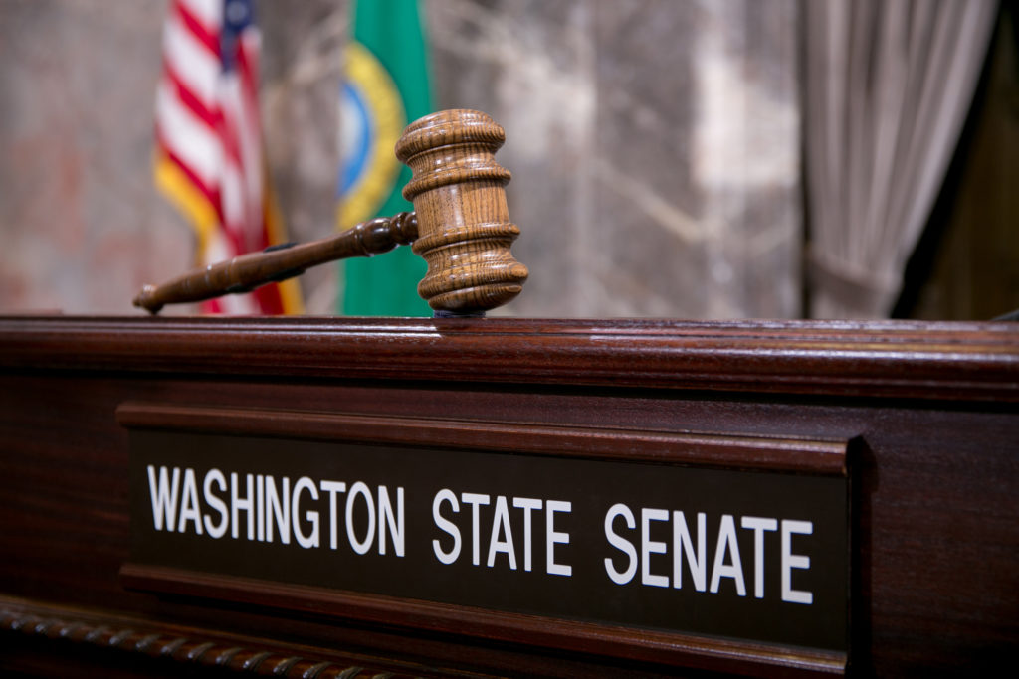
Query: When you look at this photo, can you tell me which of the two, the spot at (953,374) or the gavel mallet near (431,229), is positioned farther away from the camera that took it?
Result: The gavel mallet near (431,229), by depth.
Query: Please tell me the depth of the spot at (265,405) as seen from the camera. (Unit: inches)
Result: 27.2 inches, roughly.
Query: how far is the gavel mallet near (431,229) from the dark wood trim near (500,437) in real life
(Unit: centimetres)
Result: Just about 11.5 centimetres.
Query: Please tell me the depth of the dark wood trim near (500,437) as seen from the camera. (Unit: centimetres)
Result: The dark wood trim near (500,437) sits about 62.2 centimetres away.
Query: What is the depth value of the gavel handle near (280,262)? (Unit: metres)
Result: About 0.710 metres.
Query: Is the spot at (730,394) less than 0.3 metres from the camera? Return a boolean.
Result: False
